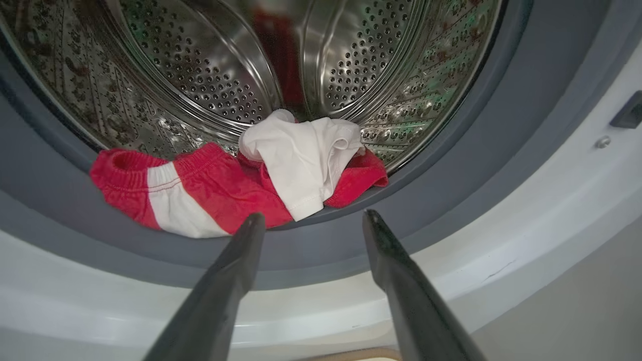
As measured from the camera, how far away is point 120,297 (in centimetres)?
16.5

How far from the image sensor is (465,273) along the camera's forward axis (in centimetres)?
20.9

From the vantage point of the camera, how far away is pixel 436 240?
173 mm

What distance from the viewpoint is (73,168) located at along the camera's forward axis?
14.3cm

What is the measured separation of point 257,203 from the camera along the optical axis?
0.20 meters

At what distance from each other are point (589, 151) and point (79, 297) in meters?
0.34

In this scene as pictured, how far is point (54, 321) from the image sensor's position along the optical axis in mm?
157

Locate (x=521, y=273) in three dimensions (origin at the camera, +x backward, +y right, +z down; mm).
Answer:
(-204, 175, 85)

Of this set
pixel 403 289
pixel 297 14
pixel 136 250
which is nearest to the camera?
pixel 403 289

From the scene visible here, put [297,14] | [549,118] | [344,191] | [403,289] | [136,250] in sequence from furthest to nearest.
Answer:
1. [297,14]
2. [344,191]
3. [136,250]
4. [549,118]
5. [403,289]

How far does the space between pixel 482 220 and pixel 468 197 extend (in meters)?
0.04

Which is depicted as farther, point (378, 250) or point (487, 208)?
point (487, 208)

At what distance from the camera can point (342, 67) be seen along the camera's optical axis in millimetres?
384

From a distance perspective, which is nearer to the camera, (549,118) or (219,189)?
(549,118)

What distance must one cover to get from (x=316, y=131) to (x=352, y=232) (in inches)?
3.48

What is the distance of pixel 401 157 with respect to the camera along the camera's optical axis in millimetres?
215

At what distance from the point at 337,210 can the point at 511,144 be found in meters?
0.13

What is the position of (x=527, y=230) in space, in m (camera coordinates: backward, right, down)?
(-0.182, 0.160, 0.042)

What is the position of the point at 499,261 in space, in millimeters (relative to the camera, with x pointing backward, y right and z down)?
(-197, 149, 72)

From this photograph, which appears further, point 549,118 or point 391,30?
point 391,30

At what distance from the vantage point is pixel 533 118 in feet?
0.40

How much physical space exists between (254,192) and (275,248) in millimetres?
48

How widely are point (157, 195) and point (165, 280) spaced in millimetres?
57
